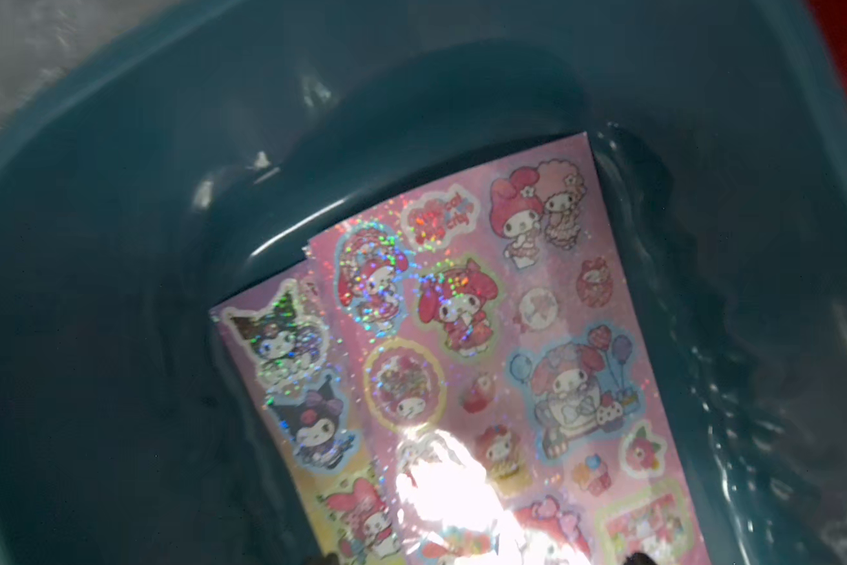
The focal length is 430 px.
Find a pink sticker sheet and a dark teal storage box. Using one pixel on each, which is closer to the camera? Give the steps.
Pink sticker sheet: at (471, 280), depth ≈ 12.5 cm
Dark teal storage box: at (384, 64), depth ≈ 9.4 cm
Comparison: 9.4 < 12.5
Answer: dark teal storage box
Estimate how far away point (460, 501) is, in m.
0.130
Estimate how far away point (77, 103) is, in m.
0.076
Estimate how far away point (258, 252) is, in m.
0.132
